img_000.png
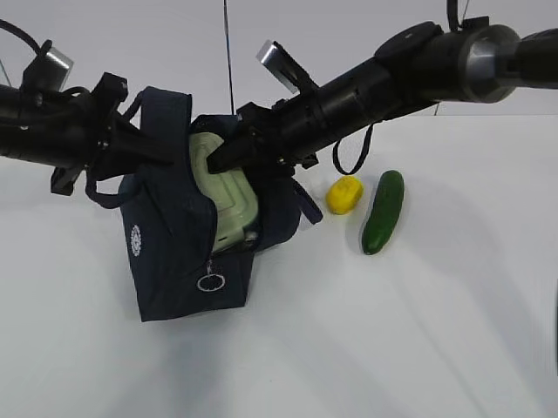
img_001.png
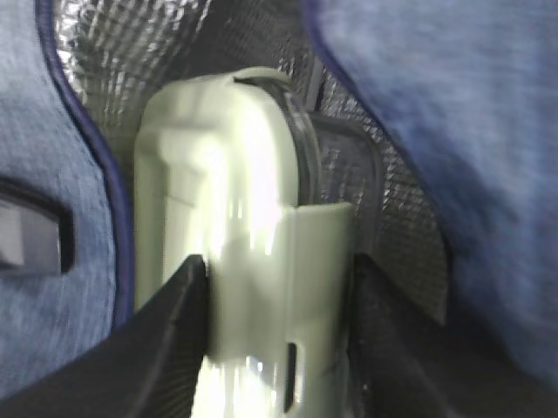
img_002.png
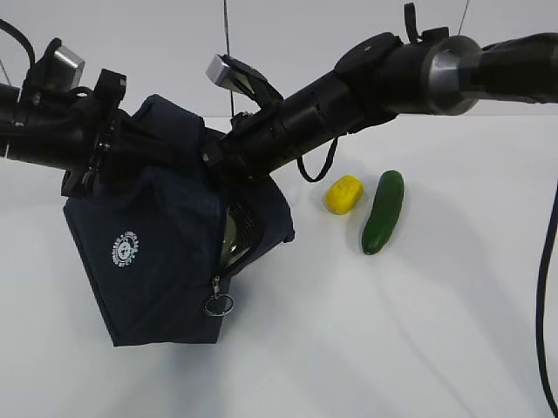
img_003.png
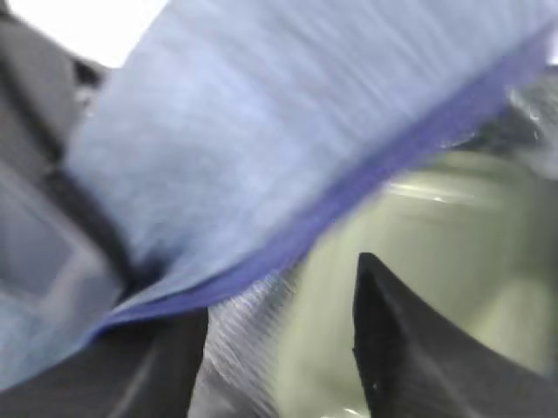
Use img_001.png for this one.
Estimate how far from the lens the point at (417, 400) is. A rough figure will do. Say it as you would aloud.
six centimetres
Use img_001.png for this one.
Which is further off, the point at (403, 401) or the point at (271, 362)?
the point at (271, 362)
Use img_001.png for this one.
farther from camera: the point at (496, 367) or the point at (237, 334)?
the point at (237, 334)
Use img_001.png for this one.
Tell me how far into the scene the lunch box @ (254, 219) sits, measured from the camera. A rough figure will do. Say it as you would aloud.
ten centimetres
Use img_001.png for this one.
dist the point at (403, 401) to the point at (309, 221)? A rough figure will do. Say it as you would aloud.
four centimetres
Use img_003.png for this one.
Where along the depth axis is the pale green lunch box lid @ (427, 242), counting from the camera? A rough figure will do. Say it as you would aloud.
twenty-six centimetres
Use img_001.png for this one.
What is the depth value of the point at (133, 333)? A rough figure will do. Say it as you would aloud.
eight centimetres
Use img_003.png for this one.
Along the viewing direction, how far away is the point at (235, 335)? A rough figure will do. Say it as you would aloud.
thirty-one centimetres
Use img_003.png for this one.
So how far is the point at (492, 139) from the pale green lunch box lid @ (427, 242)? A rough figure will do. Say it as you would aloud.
seven centimetres
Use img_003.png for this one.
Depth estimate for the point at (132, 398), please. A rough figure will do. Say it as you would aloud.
six centimetres
